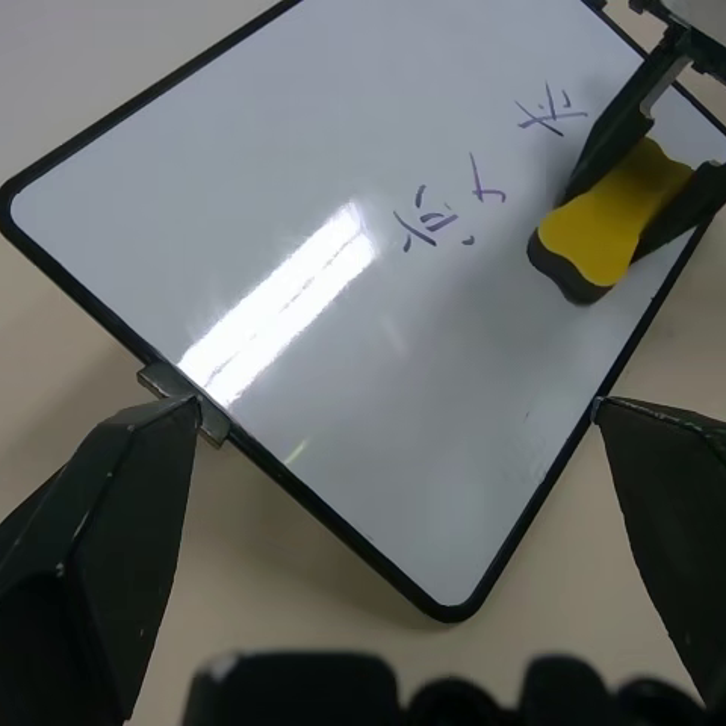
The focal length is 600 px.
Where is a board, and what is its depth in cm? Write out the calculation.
Pixel: (300, 223)
Edges: (217, 48), (598, 391)
Size in pixels = √((598 − 217)² + (391 − 48)²) = 513 px
Actual size ≈ 18.0 cm
Depth = focal length × actual size / size in pixels = 600 × 18.0 / 513 = 21.1 cm
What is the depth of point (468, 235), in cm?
21.7
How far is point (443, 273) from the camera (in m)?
0.210
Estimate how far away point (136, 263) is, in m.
0.175
